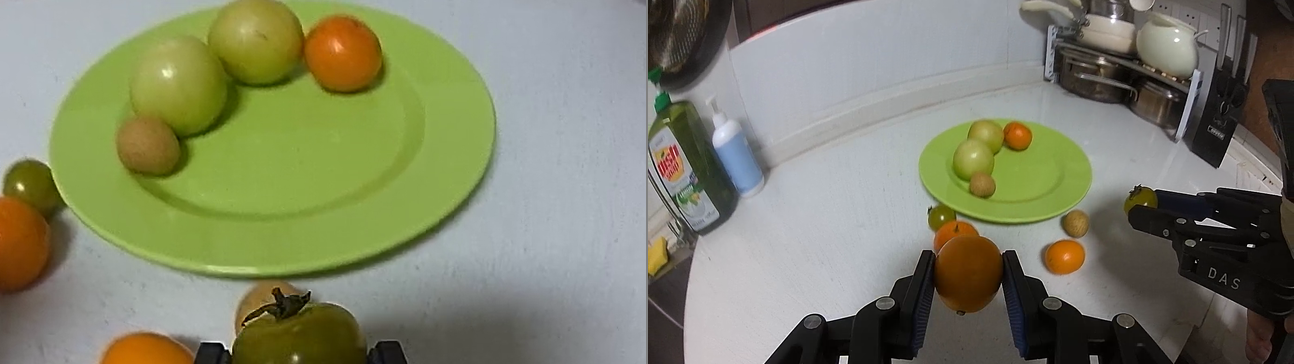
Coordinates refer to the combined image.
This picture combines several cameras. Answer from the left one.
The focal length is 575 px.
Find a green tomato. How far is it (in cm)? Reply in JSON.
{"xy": [302, 359], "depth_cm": 11.2}
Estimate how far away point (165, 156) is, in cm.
24.9
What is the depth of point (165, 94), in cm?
26.1
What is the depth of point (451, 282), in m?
0.22
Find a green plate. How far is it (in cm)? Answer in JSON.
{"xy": [384, 196], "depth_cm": 23.3}
